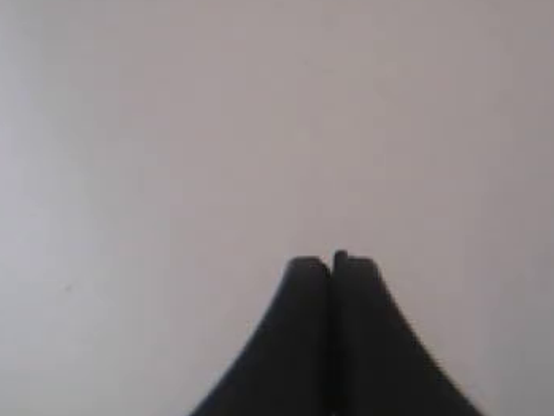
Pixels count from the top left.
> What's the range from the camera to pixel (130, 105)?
About 37.2 cm
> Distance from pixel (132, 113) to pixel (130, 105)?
About 0.6 cm
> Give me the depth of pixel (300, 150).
About 33.8 cm
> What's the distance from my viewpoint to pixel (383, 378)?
About 8.5 cm
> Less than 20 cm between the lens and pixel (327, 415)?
Yes
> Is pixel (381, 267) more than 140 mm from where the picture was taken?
Yes
